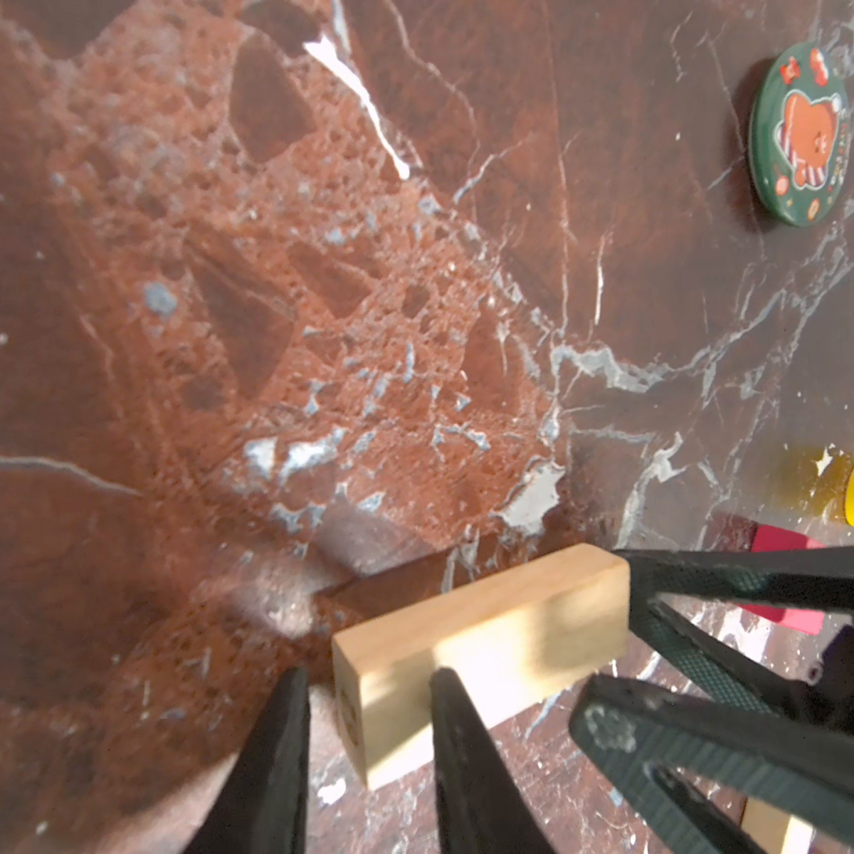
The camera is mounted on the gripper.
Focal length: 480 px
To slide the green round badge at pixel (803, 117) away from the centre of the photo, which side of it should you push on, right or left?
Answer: Left
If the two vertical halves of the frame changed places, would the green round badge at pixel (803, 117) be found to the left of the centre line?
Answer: Yes
